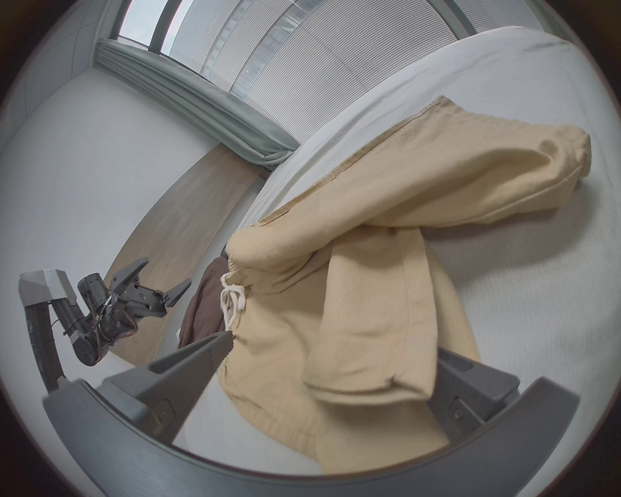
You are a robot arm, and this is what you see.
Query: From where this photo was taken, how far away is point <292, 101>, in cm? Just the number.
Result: 89.3
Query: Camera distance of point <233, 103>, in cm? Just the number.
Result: 82.2
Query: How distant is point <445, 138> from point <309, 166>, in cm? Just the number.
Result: 37.6
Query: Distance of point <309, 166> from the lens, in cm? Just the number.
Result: 44.6
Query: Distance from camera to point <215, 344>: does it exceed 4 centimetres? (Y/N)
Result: Y.
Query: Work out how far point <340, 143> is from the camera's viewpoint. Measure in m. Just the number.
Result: 0.366
